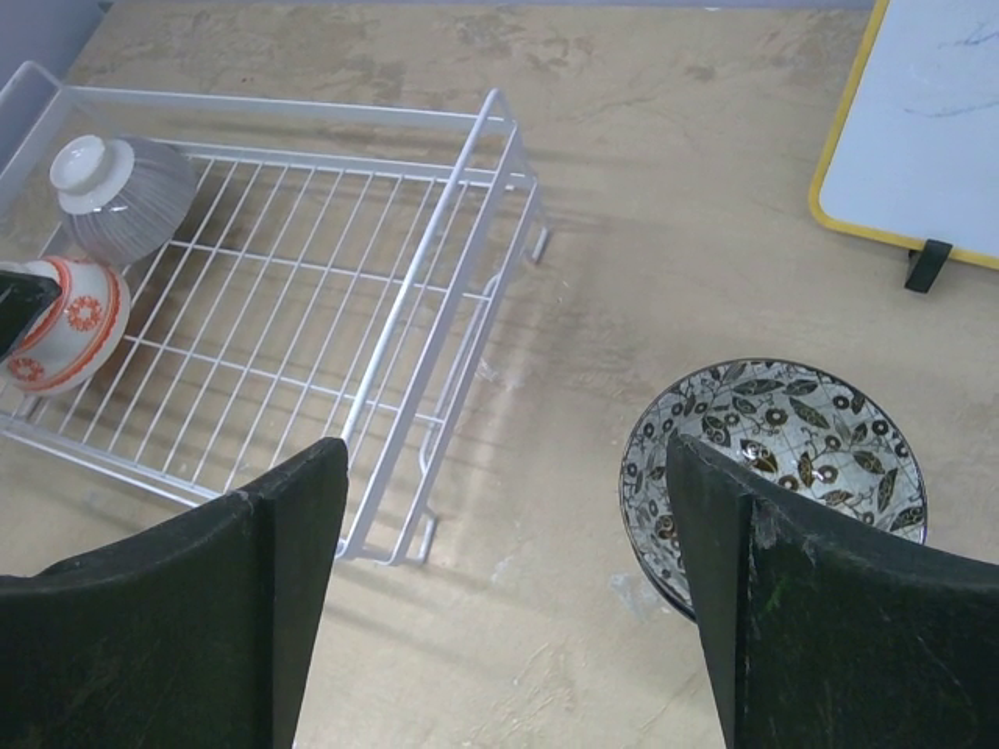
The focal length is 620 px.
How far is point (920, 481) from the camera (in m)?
0.23
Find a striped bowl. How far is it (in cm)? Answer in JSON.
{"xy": [149, 195], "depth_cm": 46.8}
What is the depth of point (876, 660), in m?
0.06
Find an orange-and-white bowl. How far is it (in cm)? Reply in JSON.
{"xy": [71, 320], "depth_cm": 43.1}
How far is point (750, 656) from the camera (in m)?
0.10
